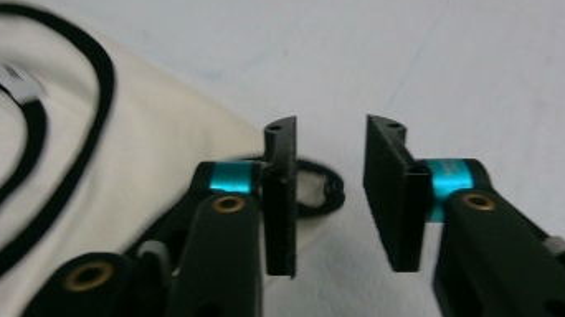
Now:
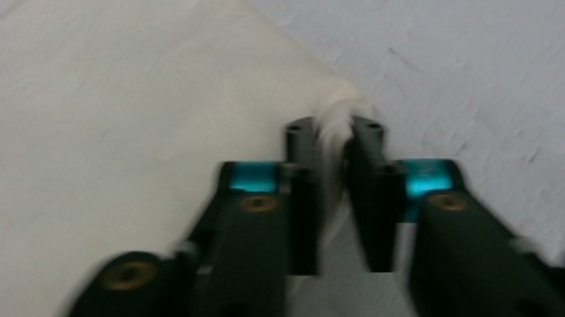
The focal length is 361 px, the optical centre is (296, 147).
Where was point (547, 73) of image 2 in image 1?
hidden
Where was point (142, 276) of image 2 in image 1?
on the gripper
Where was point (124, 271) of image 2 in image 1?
on the gripper
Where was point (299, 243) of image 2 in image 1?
on the gripper
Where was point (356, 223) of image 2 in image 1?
on the gripper
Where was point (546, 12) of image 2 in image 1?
hidden
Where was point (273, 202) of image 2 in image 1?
on the gripper
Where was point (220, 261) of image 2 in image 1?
on the gripper
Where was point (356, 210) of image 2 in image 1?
on the gripper
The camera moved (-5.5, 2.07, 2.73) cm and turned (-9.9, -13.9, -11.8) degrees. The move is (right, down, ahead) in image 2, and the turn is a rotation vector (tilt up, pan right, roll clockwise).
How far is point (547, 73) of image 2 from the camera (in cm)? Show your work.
Same point in image 1: hidden, so can't triangulate
Estimated depth ≈ 12.0 cm
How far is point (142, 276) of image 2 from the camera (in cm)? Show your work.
Same point in image 1: it moves with the camera, so can't triangulate
Estimated depth ≈ 5.6 cm
